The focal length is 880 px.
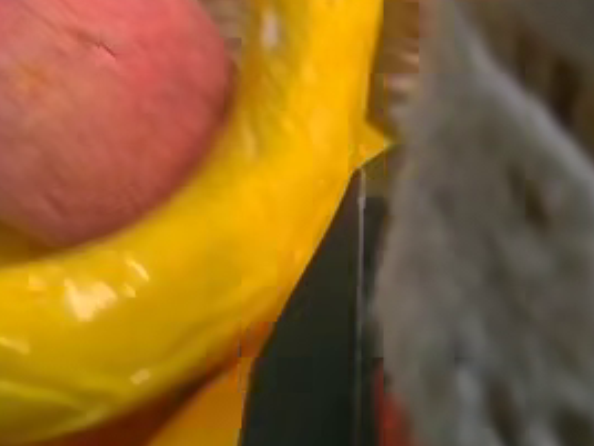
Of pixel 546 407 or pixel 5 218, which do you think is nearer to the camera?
pixel 546 407

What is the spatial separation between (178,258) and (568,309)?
0.087 meters

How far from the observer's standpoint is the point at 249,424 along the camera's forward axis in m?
0.067

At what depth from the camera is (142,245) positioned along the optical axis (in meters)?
0.130

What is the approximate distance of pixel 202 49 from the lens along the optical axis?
0.530ft

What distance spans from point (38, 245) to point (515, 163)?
0.400ft

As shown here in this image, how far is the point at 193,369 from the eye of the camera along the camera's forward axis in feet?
0.429

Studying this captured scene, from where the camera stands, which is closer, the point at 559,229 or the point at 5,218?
the point at 559,229

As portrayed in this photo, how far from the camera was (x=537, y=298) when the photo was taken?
5.0cm

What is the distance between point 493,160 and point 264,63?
0.096 meters

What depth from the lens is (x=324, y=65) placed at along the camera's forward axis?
144 mm

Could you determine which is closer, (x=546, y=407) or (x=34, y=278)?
(x=546, y=407)

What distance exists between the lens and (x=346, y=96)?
146mm

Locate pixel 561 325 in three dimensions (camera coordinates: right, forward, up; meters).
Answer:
(0.015, 0.050, -0.006)

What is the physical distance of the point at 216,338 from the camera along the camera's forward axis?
5.16 inches

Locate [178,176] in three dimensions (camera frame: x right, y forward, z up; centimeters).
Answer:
(-2.0, 15.4, 0.8)

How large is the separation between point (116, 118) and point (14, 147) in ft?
0.056

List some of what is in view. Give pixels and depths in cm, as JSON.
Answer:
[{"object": "banana", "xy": [120, 287], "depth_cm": 12.6}]
